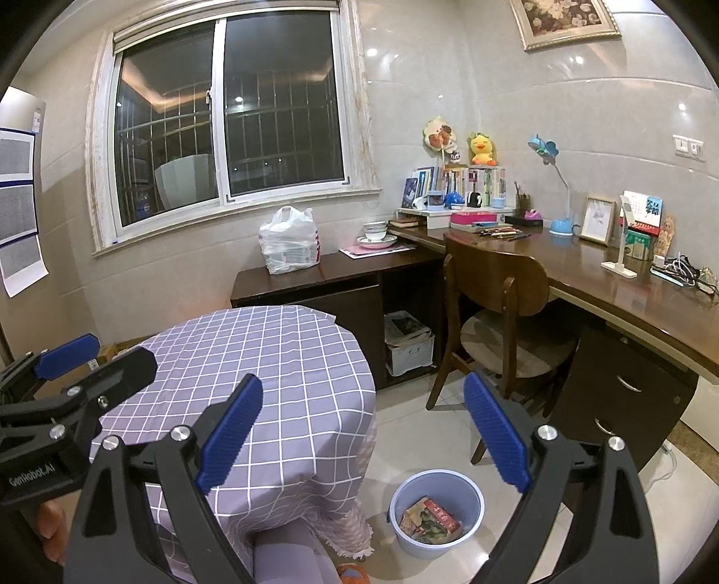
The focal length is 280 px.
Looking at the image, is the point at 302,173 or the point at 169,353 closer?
the point at 169,353

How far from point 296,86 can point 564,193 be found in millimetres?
1528

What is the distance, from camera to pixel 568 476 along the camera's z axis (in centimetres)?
4.8

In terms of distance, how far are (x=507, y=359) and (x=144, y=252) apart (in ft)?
5.376

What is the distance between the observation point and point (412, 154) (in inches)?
55.10

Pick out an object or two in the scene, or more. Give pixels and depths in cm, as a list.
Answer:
- bin (436, 512): 62.4 cm
- crate (409, 344): 131.7 cm

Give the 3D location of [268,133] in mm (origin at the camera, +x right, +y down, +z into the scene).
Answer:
(-486, -874, 1196)

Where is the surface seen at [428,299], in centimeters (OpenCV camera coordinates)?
(34.2, -0.6, 139.1)

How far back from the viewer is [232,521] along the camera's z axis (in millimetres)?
201

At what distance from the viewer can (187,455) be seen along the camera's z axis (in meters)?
0.062

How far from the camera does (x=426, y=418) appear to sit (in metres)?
1.152

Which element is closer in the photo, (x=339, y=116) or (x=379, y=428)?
(x=379, y=428)

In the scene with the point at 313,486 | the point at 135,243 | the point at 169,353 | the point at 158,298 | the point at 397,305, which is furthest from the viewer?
the point at 397,305

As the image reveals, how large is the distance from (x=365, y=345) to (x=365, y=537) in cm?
82.5

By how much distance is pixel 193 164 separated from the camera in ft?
3.888

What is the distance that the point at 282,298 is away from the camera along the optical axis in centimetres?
100.5

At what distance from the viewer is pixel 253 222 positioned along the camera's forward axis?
124.9 cm

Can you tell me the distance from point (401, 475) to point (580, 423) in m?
0.665
